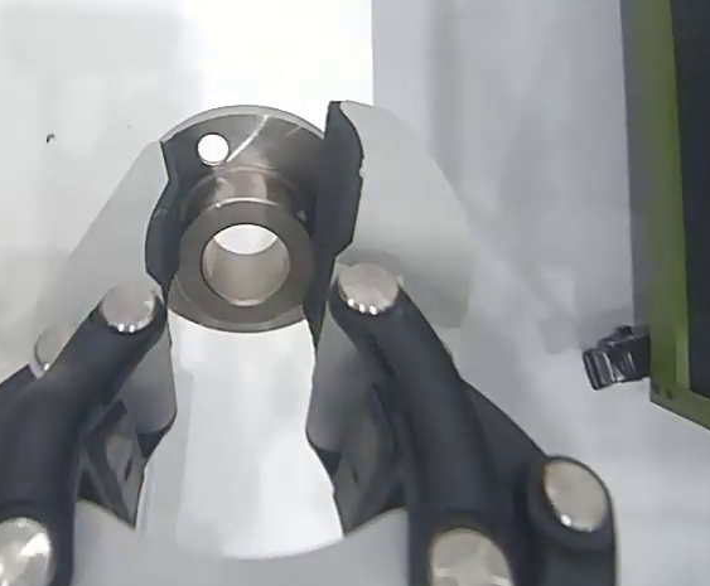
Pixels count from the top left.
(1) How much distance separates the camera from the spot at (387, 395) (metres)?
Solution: 0.083 m.
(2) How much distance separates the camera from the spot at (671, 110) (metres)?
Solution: 0.690 m.
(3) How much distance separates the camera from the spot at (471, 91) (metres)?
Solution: 0.826 m.
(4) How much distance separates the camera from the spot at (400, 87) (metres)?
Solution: 0.821 m.
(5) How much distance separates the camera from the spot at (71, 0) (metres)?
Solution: 0.213 m.
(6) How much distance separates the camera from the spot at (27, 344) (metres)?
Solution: 0.225 m.
